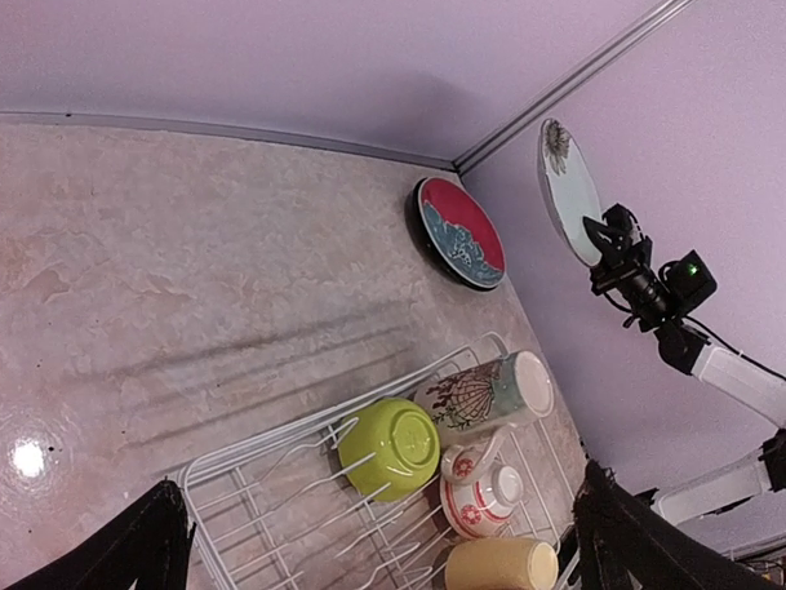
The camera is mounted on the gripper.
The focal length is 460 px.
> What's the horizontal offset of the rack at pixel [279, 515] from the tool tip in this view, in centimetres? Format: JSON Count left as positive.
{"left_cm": 8.7}
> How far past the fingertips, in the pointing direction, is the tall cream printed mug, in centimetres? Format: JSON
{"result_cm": 27.6}
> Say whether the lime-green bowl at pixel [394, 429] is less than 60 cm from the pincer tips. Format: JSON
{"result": true}
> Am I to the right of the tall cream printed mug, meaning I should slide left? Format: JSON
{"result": false}
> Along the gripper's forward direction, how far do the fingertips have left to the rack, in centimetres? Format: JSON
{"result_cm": 18.0}
